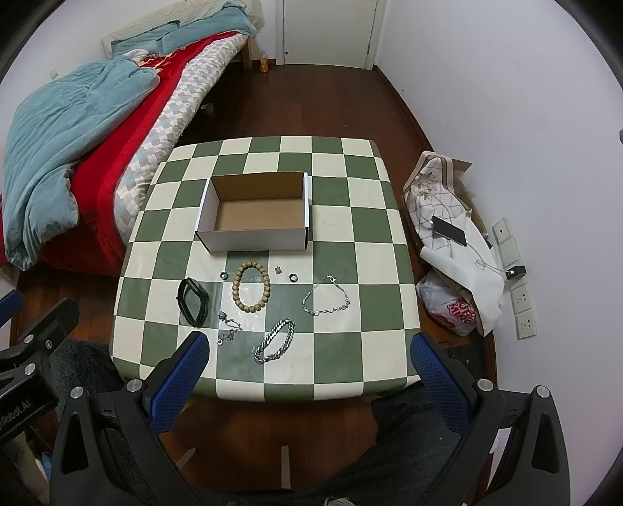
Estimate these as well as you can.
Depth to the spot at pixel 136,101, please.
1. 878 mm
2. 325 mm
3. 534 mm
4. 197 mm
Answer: 3
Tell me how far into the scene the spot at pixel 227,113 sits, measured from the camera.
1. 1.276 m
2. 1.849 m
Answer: 1
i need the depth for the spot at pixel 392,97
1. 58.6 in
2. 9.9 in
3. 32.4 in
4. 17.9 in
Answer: 1
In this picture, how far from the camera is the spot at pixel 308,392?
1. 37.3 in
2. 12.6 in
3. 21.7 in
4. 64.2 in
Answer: 2
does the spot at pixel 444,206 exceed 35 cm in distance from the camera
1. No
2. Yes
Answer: 2
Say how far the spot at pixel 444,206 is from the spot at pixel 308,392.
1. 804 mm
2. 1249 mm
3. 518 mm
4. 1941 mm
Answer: 1
